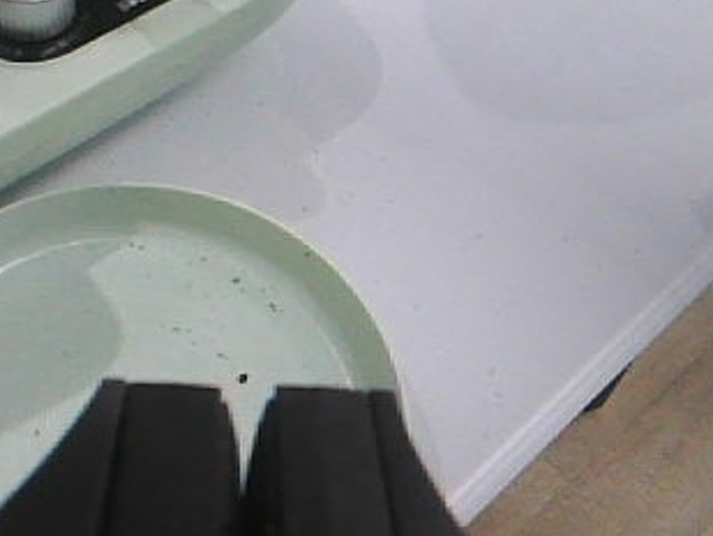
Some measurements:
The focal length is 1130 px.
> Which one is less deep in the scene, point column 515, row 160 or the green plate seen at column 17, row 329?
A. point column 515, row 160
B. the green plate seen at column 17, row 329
B.
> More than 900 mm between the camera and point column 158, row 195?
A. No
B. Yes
A.
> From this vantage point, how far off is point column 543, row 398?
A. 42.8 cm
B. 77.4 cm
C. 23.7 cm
A.
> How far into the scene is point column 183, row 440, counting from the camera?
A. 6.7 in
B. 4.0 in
B.
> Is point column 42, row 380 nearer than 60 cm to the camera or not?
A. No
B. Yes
B.
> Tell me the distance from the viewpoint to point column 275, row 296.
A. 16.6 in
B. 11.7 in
A.
